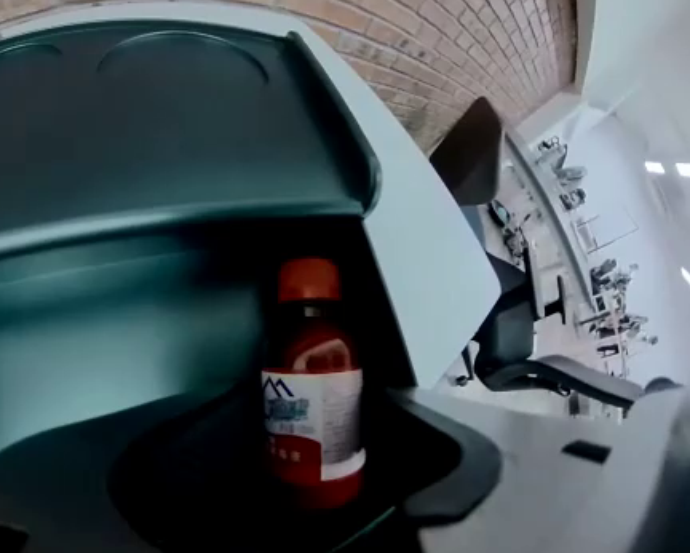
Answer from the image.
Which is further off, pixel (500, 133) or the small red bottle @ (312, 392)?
pixel (500, 133)
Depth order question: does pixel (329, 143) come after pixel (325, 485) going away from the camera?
yep
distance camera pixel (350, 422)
around 8.3cm
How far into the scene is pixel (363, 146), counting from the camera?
around 9.2cm
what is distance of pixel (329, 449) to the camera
around 7.8cm
